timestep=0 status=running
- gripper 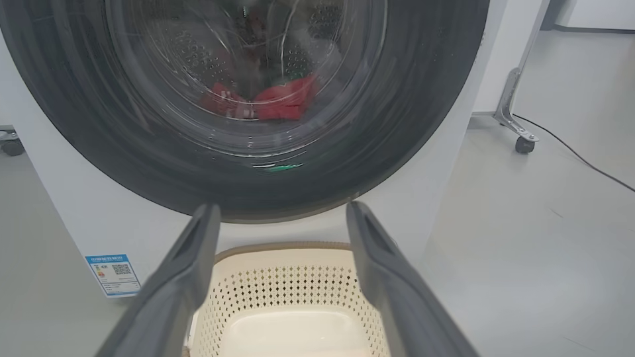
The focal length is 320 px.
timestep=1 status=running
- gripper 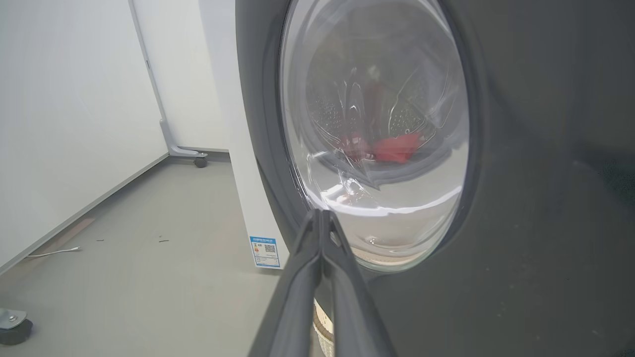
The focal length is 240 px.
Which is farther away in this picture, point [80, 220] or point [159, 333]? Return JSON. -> {"estimate": "point [80, 220]"}
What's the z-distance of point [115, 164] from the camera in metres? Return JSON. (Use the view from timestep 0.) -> {"estimate_m": 0.360}
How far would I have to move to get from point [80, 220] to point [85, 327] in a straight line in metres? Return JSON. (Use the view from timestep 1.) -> {"estimate_m": 0.310}
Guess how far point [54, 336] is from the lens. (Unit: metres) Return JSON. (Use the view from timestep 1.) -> {"estimate_m": 0.386}
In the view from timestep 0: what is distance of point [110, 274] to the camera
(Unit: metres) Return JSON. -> {"estimate_m": 0.511}
